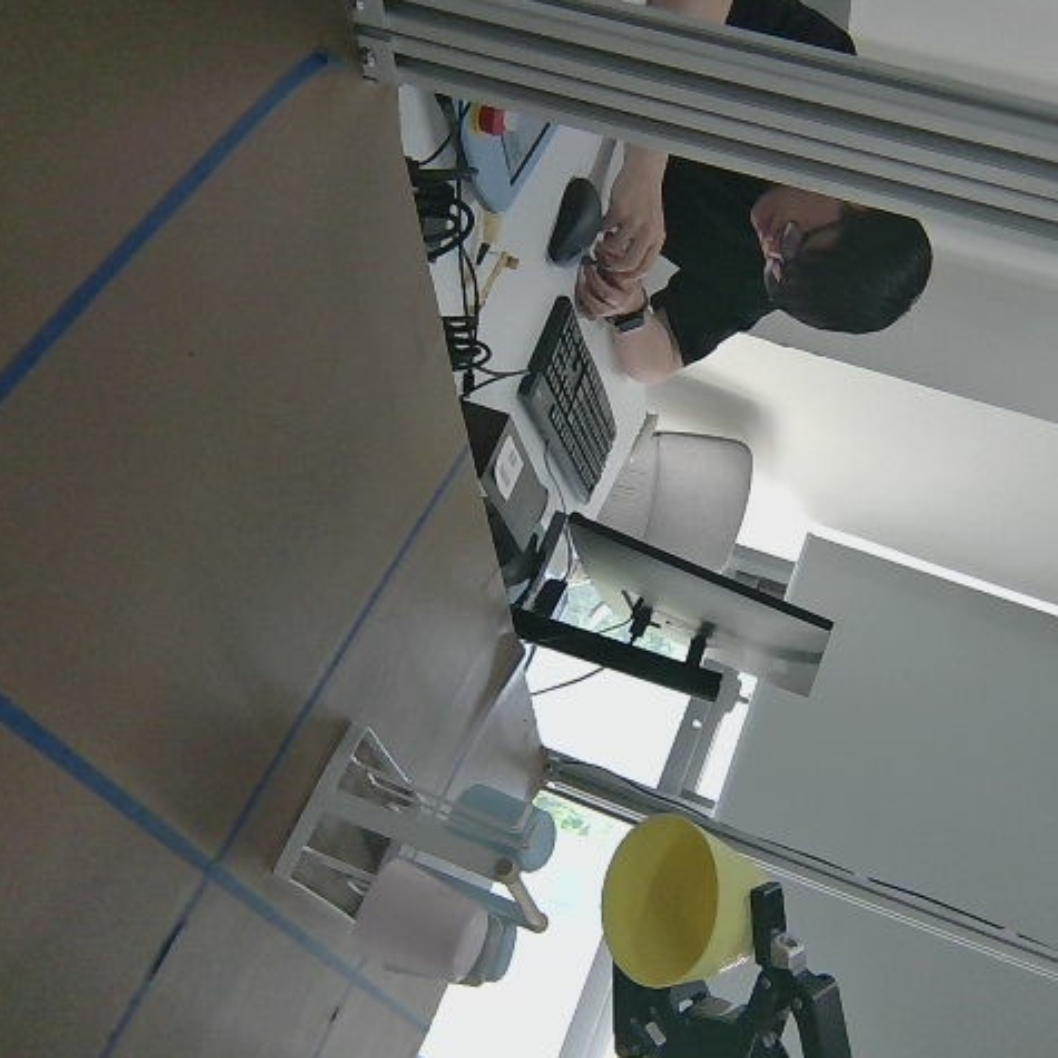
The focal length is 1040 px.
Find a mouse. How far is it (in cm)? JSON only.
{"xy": [578, 219], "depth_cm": 122.2}
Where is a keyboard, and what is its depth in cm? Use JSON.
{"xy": [564, 393], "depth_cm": 138.6}
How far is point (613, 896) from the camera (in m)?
0.62
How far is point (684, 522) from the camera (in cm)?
274.8
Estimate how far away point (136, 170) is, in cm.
46.0
